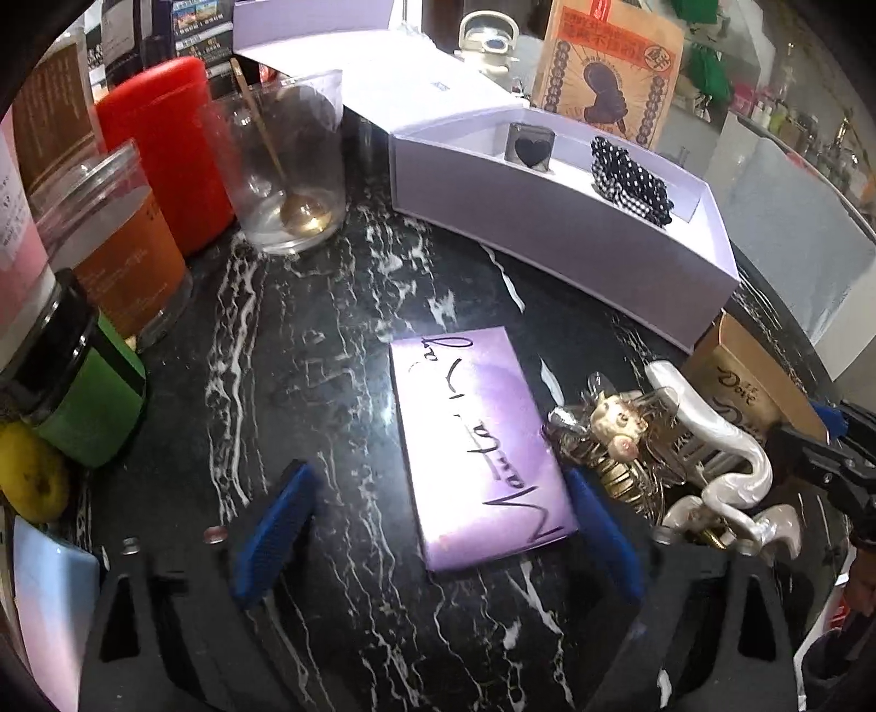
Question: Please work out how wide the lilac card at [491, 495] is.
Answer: Just about 4.7cm.

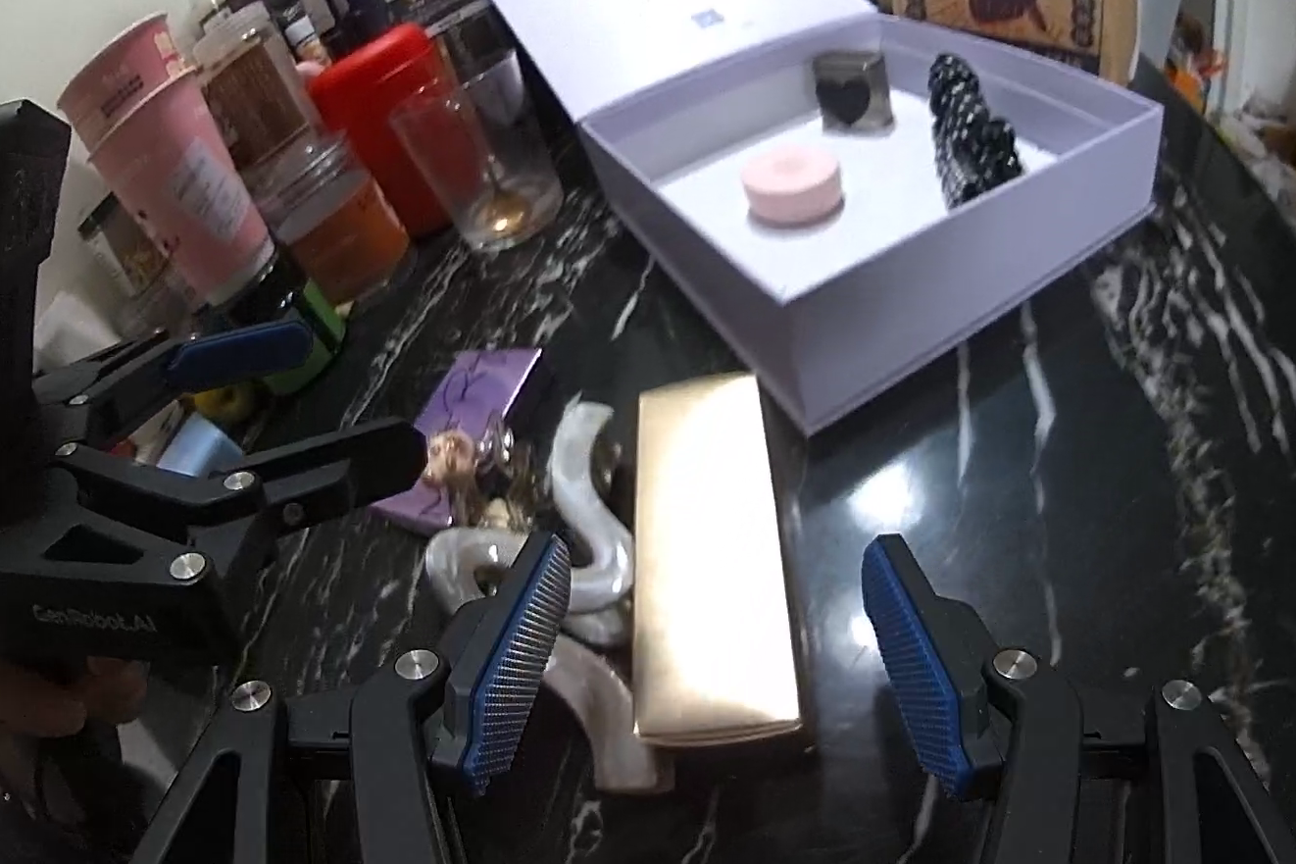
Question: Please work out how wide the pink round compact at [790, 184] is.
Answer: Just about 4.7cm.

